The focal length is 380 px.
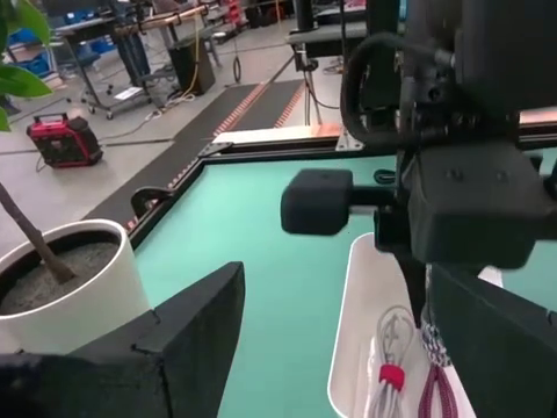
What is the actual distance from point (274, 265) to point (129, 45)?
5.406 m

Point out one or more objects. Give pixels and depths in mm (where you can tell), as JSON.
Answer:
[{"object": "white-grey cable", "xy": [391, 347]}, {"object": "tray", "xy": [367, 296], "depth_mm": 393}]

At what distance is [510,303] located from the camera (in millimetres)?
75

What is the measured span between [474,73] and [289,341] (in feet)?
1.160

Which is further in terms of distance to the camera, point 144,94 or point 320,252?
point 144,94

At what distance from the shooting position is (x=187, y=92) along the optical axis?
16.914 ft

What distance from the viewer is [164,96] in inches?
206.34

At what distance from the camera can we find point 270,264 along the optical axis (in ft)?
1.723

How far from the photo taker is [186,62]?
16.547ft

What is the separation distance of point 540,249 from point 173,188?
0.635 m

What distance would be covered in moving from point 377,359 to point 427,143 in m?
0.239

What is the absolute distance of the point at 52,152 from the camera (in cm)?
433.9

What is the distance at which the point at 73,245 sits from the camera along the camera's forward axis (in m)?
0.441

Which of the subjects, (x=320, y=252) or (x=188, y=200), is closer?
(x=320, y=252)

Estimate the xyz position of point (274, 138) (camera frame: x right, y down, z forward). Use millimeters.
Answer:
(-8, -165, 893)

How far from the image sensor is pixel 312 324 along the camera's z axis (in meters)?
0.416

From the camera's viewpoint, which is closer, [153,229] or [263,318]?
[263,318]

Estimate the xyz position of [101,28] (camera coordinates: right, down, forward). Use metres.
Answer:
(-2.204, -2.255, 4.850)
